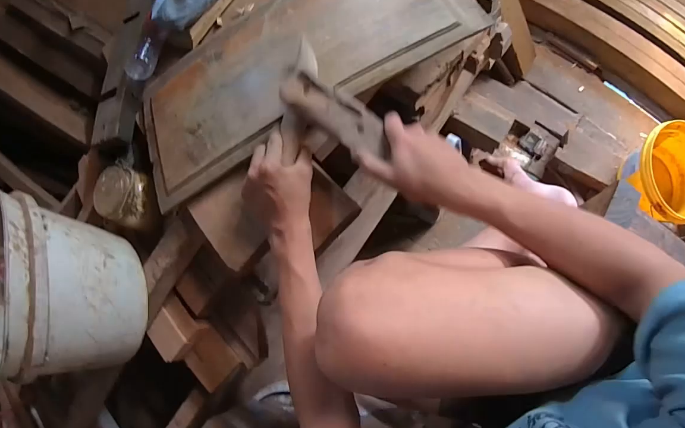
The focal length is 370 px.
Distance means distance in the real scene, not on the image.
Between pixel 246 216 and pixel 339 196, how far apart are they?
5.32 inches

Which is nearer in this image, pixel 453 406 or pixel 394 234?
pixel 453 406

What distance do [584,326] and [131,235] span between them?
817 mm

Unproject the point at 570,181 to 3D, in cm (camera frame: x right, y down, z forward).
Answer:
(70.5, -9.4, 97.4)

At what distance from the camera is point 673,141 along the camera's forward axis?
71.9 cm

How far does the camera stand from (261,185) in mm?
428

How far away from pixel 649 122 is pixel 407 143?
4.004ft

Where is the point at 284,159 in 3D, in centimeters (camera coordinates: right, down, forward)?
(-7.2, -6.7, 45.0)

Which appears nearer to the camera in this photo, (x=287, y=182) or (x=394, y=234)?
(x=287, y=182)

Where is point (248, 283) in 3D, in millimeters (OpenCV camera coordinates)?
(-176, 131, 663)

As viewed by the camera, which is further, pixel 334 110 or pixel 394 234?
pixel 394 234

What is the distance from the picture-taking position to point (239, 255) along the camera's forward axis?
497mm

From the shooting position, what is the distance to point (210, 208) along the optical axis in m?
0.52

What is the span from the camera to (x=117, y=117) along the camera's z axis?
0.58m

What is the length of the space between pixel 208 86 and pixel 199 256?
0.31m

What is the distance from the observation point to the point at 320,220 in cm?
46.6

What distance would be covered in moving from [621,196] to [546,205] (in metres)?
0.36

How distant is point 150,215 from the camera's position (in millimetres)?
631

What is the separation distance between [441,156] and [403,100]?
0.28 meters

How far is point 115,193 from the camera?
56.5 centimetres

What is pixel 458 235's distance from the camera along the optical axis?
1.06 meters
